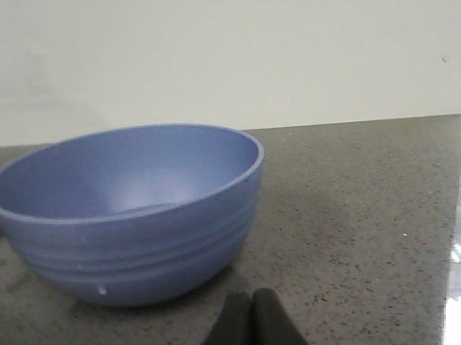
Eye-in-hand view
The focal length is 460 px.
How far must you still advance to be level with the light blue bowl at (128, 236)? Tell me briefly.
About 7.9 cm along the axis.
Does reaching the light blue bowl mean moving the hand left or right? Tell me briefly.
Easy: left.
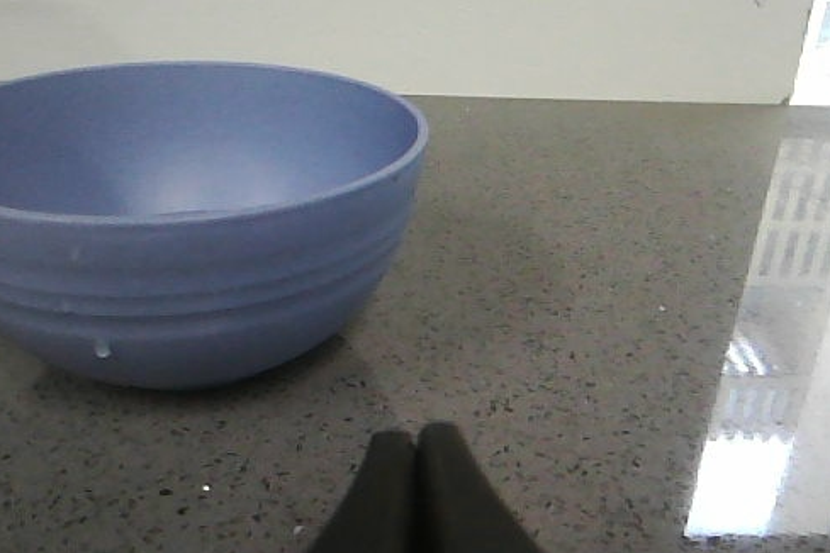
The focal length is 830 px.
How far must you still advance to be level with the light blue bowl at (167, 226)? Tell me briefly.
About 7.7 cm along the axis.
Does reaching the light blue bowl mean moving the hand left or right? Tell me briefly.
Easy: left.
